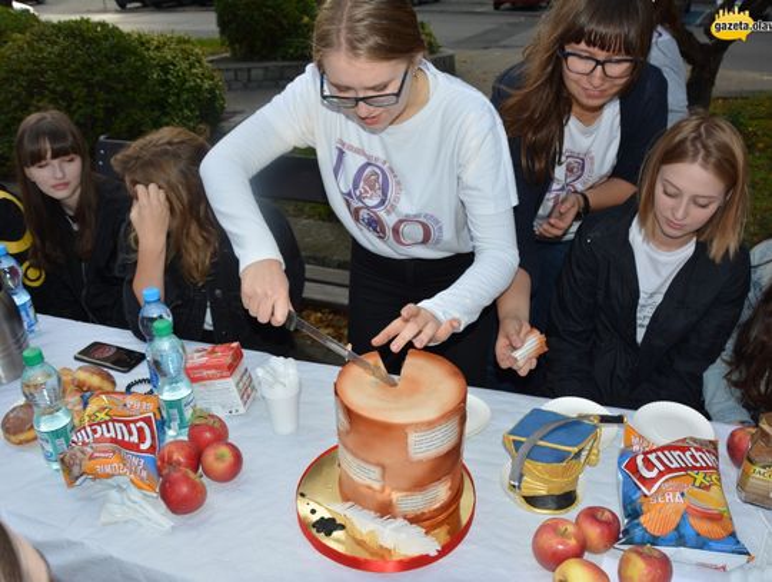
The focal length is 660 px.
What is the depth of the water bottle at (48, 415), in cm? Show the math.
Edge pixels: (23, 352), (59, 467)
Real span ≈ 29.7 cm
Span in pixels = √((59 − 23)² + (467 − 352)²) = 121 px
Depth = focal length × real span / span in pixels = 660 × 29.7 / 121 = 162.0 cm
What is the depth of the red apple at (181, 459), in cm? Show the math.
Edge pixels: (157, 458), (200, 458)
Real span ≈ 10.2 cm
Span in pixels = 200 − 157 = 43 px
Depth = focal length × real span / span in pixels = 660 × 10.2 / 43 = 156.6 cm
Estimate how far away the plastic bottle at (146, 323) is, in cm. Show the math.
Edge pixels: (155, 287), (155, 391)
Real span ≈ 29.9 cm
Span in pixels = 391 − 287 = 104 px
Depth = focal length × real span / span in pixels = 660 × 29.9 / 104 = 189.8 cm
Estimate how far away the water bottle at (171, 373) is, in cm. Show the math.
Edge pixels: (161, 318), (180, 440)
Real span ≈ 32.4 cm
Span in pixels = √((180 − 161)² + (440 − 318)²) = 123 px
Depth = focal length × real span / span in pixels = 660 × 32.4 / 123 = 173.9 cm
